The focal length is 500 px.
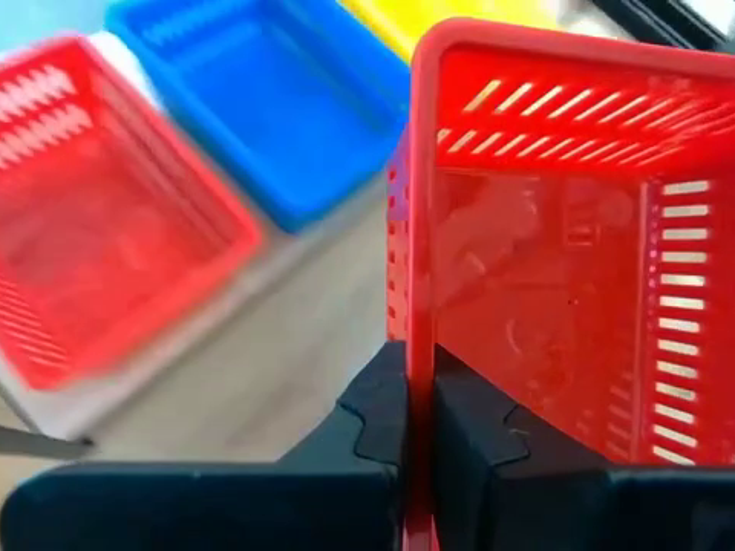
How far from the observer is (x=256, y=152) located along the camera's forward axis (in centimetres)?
32.3

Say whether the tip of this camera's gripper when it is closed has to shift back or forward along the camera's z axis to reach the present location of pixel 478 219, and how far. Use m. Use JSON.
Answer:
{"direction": "forward", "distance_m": 0.060}

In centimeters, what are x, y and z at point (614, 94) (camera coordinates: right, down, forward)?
(5.8, -4.2, 11.4)

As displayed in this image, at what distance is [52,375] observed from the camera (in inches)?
7.87

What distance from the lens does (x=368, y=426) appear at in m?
0.067

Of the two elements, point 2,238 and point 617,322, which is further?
point 2,238

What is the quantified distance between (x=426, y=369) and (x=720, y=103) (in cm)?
10.1

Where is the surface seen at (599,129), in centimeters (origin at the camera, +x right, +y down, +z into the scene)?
(6.5, -4.1, 13.7)

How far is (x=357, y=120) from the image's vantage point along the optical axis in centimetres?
35.1

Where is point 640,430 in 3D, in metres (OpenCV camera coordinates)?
(0.100, 0.057, 0.178)

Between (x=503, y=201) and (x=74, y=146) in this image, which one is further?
(x=74, y=146)

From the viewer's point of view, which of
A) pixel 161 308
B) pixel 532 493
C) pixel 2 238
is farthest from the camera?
pixel 2 238

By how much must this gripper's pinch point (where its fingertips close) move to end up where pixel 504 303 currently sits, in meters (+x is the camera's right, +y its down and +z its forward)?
(0.035, -0.010, 0.062)

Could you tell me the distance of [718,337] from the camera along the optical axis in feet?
0.531

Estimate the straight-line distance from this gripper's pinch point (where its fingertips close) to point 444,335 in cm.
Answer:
5.9

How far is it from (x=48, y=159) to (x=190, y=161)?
0.356ft

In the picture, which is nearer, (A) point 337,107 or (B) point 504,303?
(B) point 504,303

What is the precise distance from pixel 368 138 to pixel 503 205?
0.649 feet

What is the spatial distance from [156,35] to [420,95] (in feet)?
0.906

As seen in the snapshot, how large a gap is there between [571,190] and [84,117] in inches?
10.70

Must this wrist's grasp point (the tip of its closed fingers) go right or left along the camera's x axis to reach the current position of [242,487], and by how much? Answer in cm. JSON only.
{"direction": "left", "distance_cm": 2.1}

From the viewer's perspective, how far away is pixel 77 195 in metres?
0.287

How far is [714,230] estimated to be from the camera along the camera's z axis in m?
0.163

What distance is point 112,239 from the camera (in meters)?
0.283

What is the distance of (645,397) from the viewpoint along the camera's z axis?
17.8cm

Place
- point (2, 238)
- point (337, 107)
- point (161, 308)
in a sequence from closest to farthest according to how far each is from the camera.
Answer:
point (161, 308) < point (2, 238) < point (337, 107)

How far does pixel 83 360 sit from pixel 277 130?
7.63 inches
